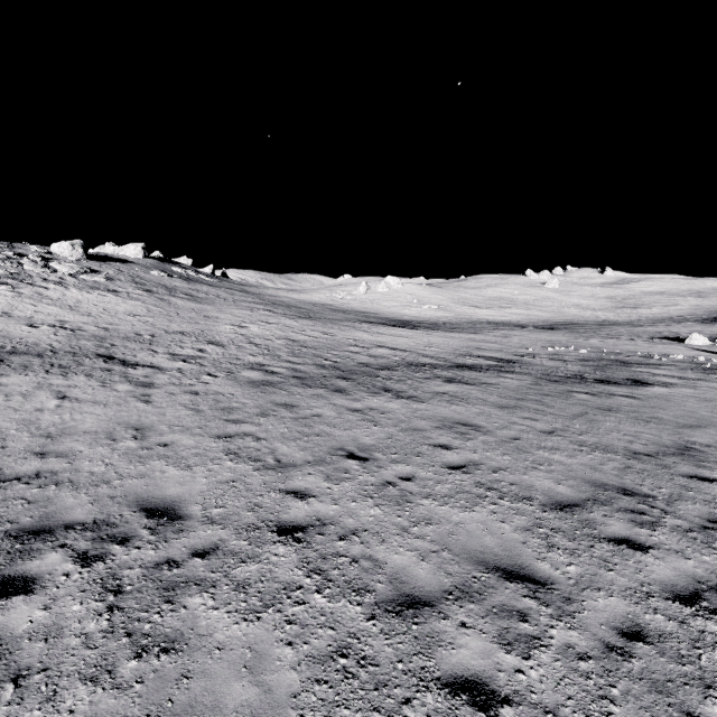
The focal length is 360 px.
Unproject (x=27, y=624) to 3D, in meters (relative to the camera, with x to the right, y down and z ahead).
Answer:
(-3.84, 3.08, 4.16)

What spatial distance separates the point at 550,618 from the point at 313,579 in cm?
313

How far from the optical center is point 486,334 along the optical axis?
35.2 m

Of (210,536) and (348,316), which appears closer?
(210,536)

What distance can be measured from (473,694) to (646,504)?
583 cm

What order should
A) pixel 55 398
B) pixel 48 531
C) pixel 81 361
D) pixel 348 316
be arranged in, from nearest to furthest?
pixel 48 531 < pixel 55 398 < pixel 81 361 < pixel 348 316

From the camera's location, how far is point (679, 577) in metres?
5.38

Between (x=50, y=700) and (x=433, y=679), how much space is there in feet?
12.4

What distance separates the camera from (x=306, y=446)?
29.4 feet

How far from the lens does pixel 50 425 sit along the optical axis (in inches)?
370

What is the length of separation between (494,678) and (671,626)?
2.62m

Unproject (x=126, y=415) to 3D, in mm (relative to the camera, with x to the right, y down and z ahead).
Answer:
(-6682, 1626, 10305)

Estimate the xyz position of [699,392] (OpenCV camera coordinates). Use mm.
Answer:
(15299, 1532, 16078)

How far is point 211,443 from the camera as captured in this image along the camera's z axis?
888 cm

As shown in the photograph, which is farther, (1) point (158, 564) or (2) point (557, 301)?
(2) point (557, 301)

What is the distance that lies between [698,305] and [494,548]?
295ft

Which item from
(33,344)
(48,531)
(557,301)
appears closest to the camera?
(48,531)

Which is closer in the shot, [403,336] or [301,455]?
[301,455]

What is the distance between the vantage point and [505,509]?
6.82 m

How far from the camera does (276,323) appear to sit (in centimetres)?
2892

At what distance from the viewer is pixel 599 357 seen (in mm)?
23594

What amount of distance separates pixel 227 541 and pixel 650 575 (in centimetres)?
645

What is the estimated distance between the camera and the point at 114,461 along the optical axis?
25.7ft
